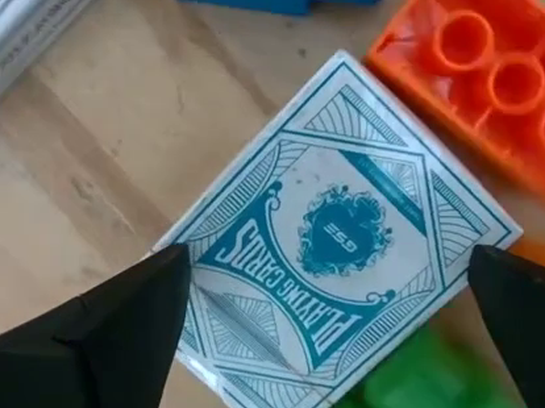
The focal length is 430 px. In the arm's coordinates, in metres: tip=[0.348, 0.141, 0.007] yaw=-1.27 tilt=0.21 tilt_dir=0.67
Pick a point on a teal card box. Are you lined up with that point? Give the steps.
Teal card box: pixel (340, 246)
Where the gripper would land: (336, 261)
Gap right in the picture ≈ 0.001 m
Gap up in the picture ≈ 0.005 m
Picture right, in the arm's axes = (cos(yaw), sin(yaw)) = (cos(-1.27), sin(-1.27)) = (0.296, -0.955)
Picture up, in the arm's axes = (-sin(yaw), cos(yaw)) = (0.955, 0.296)
Move = gap right × picture right + gap up × picture up = 0.001 × (0.296, -0.955) + 0.005 × (0.955, 0.296) = (0.005, 0.001) m
Goal = tip + move = (0.348, 0.141) + (0.005, 0.001) = (0.353, 0.142) m
Distance to move = √(0.005² + 0.001²) = 0.005 m
Lined up (within 0.02 m)? 0.005 < 0.02, so yes
